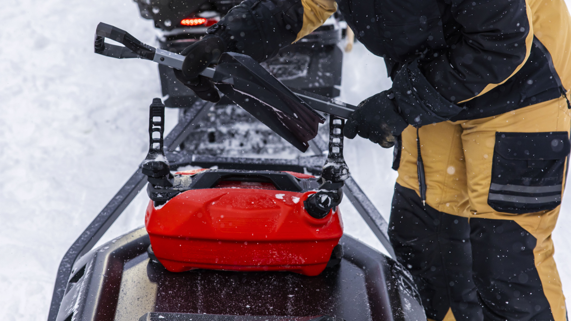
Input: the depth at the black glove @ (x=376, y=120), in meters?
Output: Around 1.344 meters
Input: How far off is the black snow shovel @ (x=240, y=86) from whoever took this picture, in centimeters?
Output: Around 126.5 centimeters
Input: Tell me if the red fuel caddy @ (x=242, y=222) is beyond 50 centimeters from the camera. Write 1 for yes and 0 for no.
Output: 1
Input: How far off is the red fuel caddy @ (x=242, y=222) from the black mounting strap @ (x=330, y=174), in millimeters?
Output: Around 222 millimeters
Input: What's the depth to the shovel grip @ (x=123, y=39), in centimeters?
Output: Around 127.3 centimeters
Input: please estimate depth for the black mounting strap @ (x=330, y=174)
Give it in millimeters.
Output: Around 1328 millimeters
